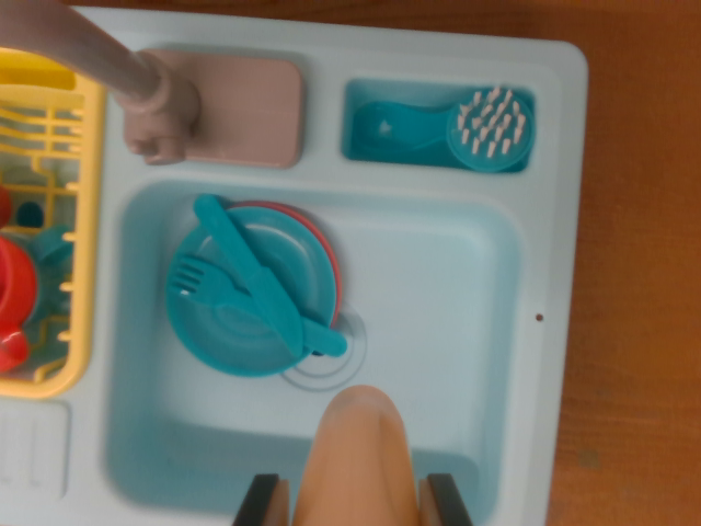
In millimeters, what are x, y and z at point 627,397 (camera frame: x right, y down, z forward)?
(170, 80, 423)

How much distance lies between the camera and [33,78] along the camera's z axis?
354 millimetres

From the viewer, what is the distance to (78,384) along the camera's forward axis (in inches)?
13.39

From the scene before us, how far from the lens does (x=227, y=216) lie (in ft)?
1.237

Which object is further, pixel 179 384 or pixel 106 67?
pixel 179 384

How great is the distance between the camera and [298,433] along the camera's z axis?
399mm

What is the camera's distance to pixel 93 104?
1.074 feet

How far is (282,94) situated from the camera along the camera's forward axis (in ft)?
1.025

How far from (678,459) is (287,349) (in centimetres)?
25.7

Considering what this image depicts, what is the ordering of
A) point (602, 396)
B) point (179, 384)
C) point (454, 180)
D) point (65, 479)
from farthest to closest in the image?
point (602, 396), point (179, 384), point (65, 479), point (454, 180)

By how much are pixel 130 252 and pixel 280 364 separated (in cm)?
10.2

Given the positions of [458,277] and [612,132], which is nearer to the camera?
[458,277]

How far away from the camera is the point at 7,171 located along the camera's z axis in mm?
395

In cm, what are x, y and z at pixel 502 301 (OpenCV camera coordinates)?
(7.9, 1.7, 35.8)

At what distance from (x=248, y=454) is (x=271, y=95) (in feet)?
0.691

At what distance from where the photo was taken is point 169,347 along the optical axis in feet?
1.289

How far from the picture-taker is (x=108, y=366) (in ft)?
1.127

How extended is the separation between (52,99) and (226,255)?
119 mm

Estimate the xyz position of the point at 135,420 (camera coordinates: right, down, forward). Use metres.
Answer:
(-0.121, 0.082, 0.371)

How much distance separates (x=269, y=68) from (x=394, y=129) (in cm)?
8.1

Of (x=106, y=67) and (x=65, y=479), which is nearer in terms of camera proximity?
(x=106, y=67)

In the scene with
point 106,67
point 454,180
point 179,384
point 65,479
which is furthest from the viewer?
point 179,384
